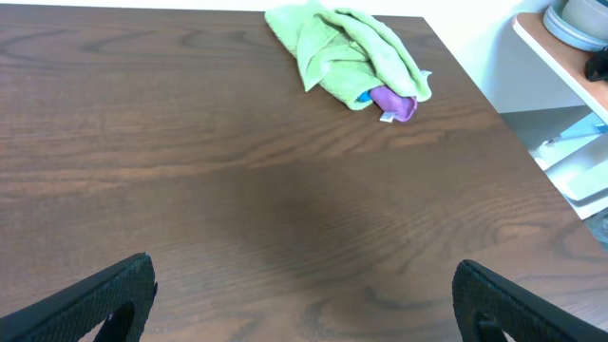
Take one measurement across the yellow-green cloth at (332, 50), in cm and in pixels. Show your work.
Actual size ~ 30.4 cm
Edge pixels: (270, 26), (429, 89)
Apparent size = sqrt((429 - 270)**2 + (89 - 26)**2) = 171 px
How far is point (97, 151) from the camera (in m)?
0.371
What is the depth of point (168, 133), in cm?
40.6
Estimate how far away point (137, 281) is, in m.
0.087
